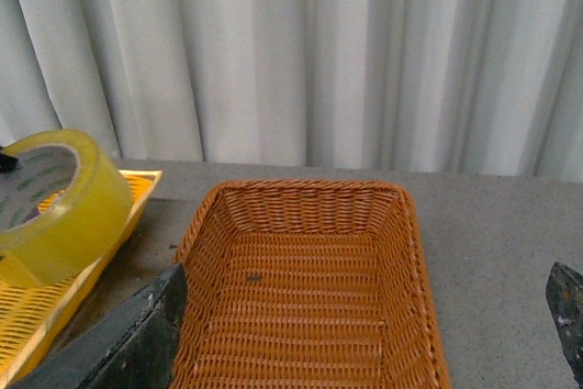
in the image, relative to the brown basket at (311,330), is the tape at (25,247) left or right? left
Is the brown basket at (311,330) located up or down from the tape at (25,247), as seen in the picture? down
